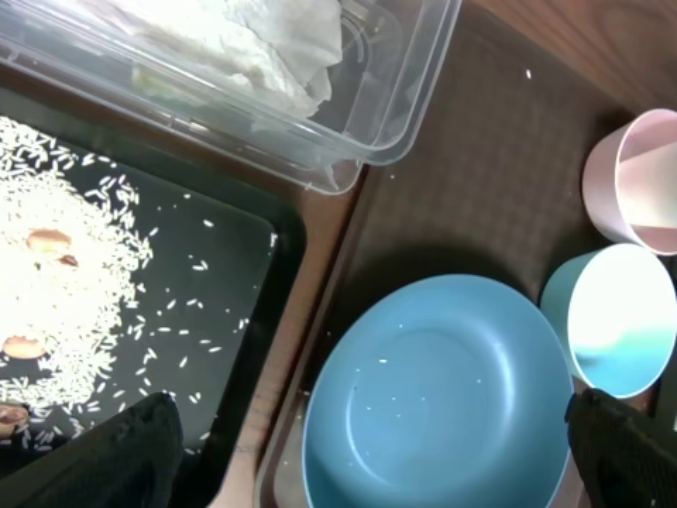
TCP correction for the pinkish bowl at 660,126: right by 24.5 cm, then up by 0.1 cm
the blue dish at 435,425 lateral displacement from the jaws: right by 4.7 cm
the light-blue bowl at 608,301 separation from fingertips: 36.2 cm
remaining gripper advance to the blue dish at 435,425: 17.6 cm
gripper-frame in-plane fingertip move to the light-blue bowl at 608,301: right by 20.5 cm, then down by 13.7 cm
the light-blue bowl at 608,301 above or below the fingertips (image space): above
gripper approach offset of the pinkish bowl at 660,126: 32.4 cm
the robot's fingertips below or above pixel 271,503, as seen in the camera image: above
